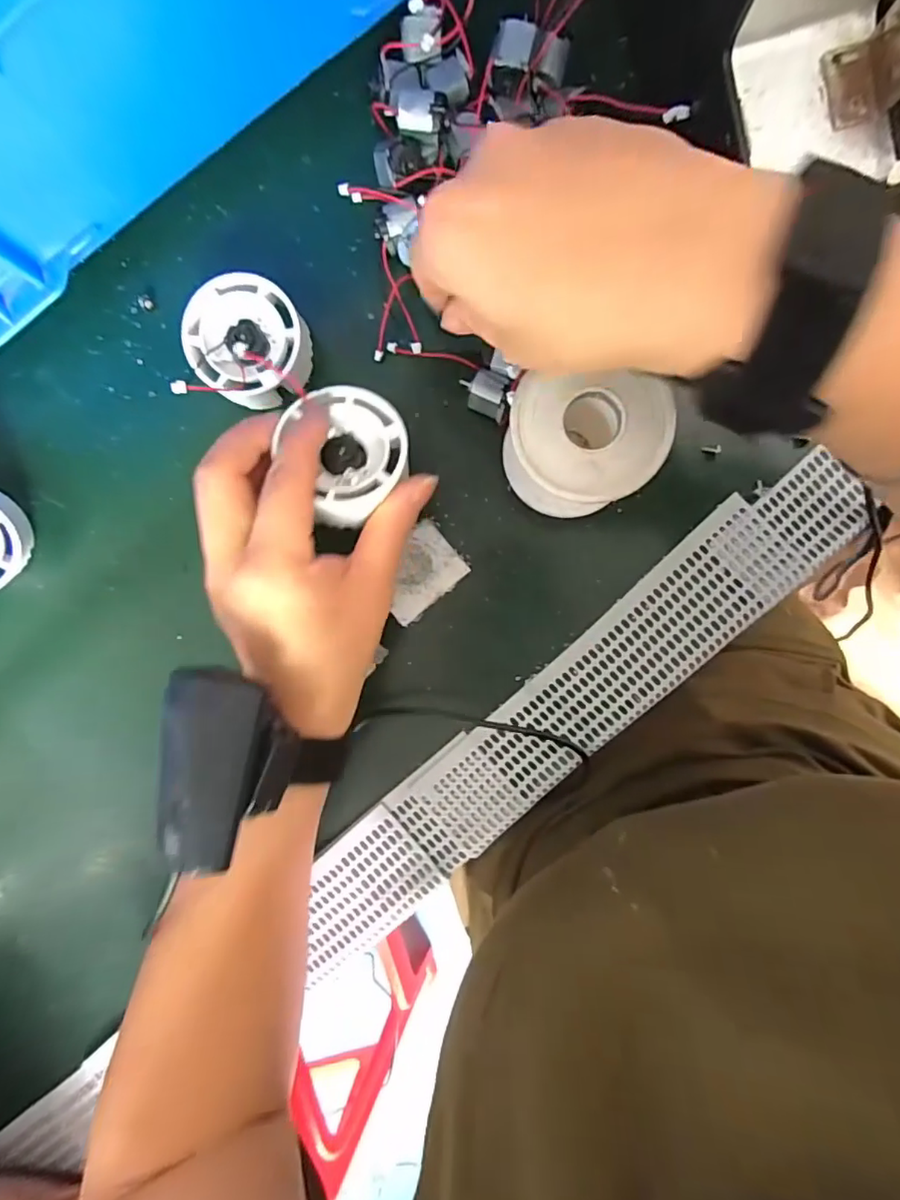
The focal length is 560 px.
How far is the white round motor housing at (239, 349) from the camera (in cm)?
27.1
